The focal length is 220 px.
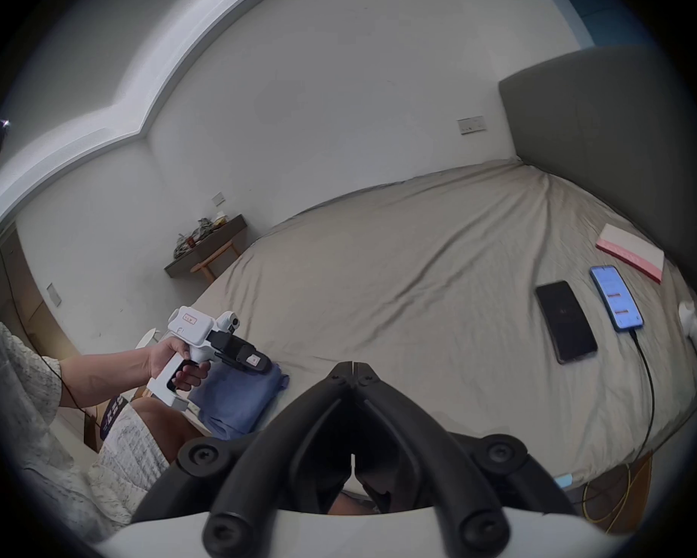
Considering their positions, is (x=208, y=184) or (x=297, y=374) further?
(x=208, y=184)

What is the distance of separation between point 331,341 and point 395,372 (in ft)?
0.514

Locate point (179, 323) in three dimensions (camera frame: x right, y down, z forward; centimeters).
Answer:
(-32.5, 8.7, 32.8)

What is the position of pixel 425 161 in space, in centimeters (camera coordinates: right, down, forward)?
(49.3, -74.4, 118.4)

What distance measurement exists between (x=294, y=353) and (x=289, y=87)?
1602 mm

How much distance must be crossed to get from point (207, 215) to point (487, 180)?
8.056ft

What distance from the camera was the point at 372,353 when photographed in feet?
1.193

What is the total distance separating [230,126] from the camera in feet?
4.227

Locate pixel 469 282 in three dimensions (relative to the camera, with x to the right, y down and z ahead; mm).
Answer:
(245, 9, 395)

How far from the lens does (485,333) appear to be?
0.297 metres

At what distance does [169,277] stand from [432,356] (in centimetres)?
259.7

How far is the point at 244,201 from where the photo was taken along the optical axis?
5.633ft

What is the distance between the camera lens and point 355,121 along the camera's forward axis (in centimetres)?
113.1

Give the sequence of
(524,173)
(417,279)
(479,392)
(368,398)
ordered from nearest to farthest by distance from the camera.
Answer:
(368,398), (479,392), (417,279), (524,173)

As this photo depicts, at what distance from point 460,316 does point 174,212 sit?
9.327 feet

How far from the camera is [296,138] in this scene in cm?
128.7

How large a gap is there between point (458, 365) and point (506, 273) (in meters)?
0.230

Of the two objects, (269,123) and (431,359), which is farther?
(269,123)

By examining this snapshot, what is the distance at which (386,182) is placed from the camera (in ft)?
4.408

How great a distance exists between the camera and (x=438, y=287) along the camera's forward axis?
0.423 meters

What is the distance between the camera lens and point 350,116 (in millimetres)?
1116

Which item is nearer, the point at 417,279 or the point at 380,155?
the point at 417,279

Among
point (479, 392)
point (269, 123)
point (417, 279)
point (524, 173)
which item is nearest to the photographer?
point (479, 392)
